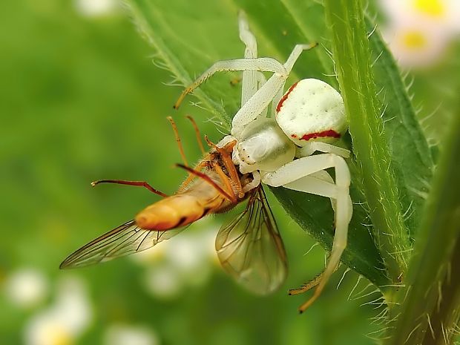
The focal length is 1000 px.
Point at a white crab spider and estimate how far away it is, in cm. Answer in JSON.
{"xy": [288, 135], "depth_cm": 6.6}
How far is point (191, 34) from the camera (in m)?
0.061
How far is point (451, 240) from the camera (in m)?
0.044
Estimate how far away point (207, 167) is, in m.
0.064
